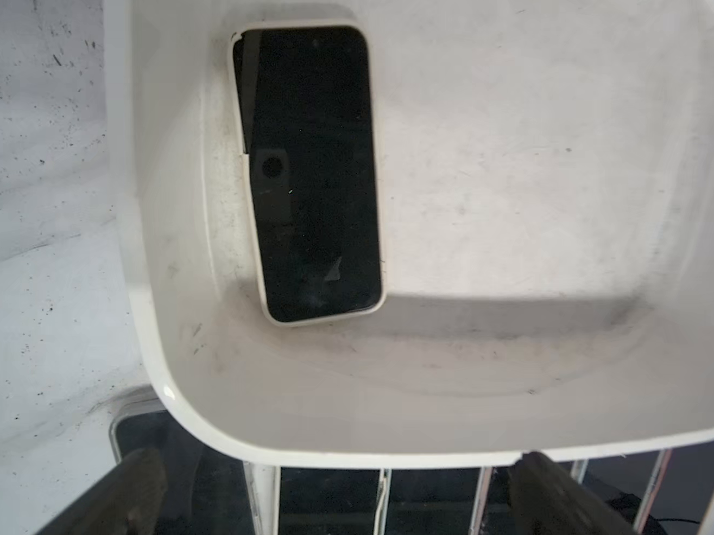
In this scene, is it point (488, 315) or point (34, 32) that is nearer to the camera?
point (34, 32)

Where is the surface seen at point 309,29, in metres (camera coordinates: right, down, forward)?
(-0.025, -0.116, 0.188)

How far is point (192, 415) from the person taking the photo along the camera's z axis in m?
0.148

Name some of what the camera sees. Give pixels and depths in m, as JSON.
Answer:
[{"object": "storage box", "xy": [392, 412], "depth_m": 0.193}]

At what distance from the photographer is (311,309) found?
0.219 metres

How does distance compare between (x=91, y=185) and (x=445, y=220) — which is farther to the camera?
(x=445, y=220)

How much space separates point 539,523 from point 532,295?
189 mm

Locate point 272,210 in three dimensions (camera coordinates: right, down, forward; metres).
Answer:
(-0.048, -0.030, 0.203)

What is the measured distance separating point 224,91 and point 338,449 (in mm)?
178

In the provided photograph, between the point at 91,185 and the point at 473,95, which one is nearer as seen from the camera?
the point at 91,185

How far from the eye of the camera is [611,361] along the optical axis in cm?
26.2

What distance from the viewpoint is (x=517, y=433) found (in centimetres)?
19.7

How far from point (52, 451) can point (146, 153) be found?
0.202 m

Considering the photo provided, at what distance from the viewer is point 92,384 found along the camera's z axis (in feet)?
0.699

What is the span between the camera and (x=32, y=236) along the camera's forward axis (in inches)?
7.42

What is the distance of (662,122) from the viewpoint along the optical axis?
251 mm

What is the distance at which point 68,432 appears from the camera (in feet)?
0.710

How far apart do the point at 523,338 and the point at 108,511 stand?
0.847 ft
